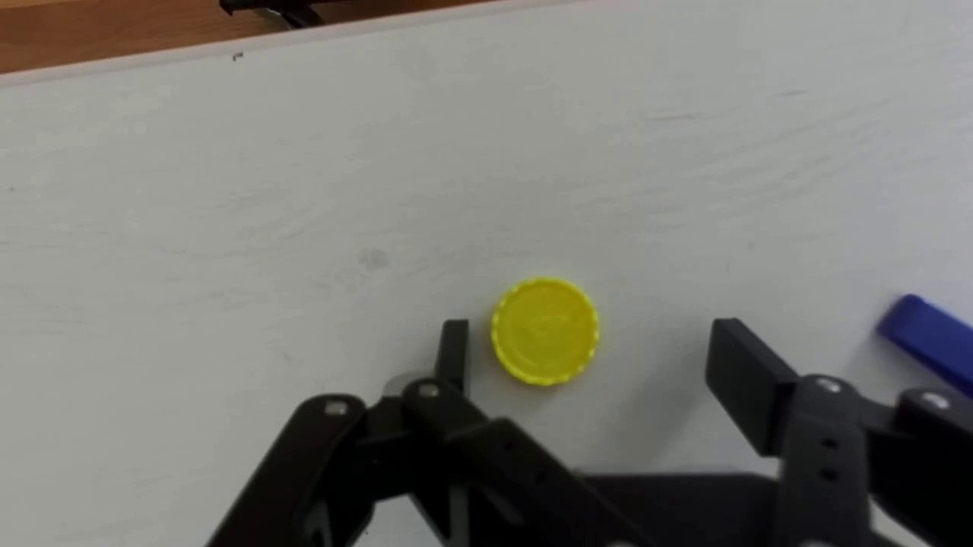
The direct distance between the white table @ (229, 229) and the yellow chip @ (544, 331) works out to 9.7 cm.
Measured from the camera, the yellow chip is 16.4 cm away.
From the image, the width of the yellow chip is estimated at 3.2 cm.
